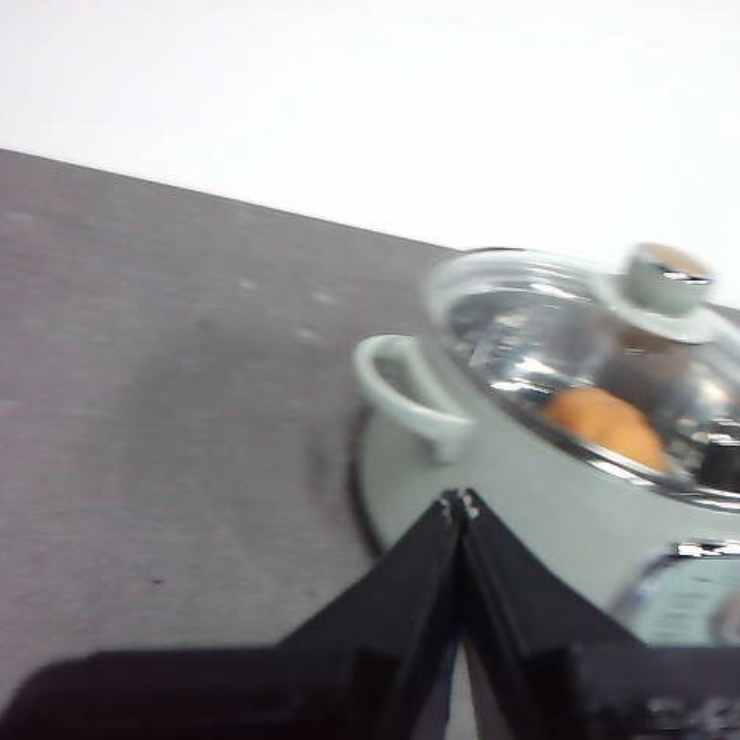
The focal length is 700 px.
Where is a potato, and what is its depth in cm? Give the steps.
Pixel: (606, 427)
Edge pixels: (557, 396), (664, 454)
Size in pixels = √((664 - 557)² + (454 - 396)²) = 122 px
Actual size ≈ 6.6 cm
Distance from the camera = focal length · actual size / size in pixels = 700 · 6.6 / 122 = 37.9 cm
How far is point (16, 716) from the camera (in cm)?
5.2
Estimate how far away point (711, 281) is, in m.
0.340
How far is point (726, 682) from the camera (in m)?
0.054
